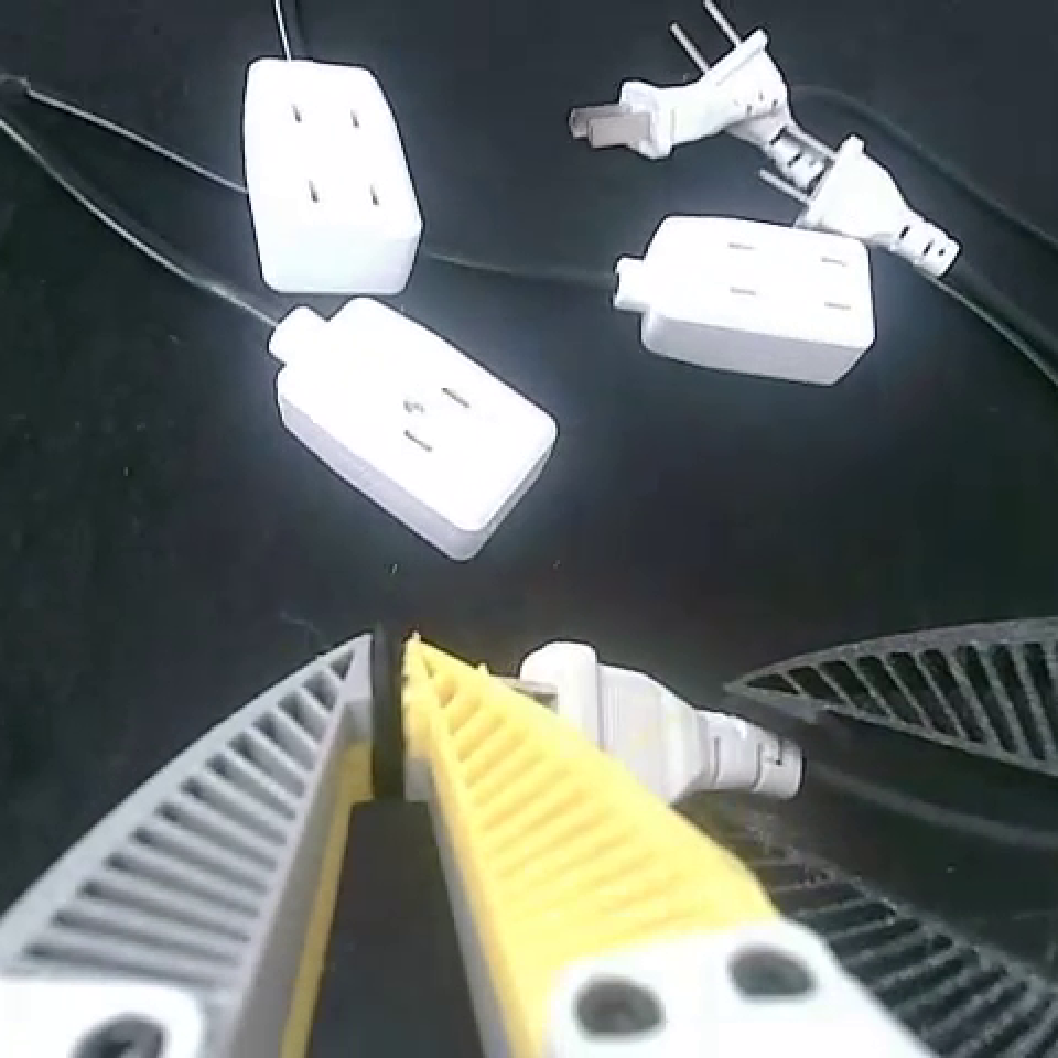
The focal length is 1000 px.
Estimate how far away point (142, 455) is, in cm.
18.9
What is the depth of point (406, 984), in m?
0.168
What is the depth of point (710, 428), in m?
0.221
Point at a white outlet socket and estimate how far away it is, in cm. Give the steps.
Position in the image: (419, 426)
Edge pixels: (284, 325), (516, 500)
Span in the image = √((516 - 284)² + (500 - 325)²) = 291 px
Physical span ≈ 5.6 cm
Distance = focal length × physical span / span in the image = 1000 × 5.6 / 291 = 19.2 cm
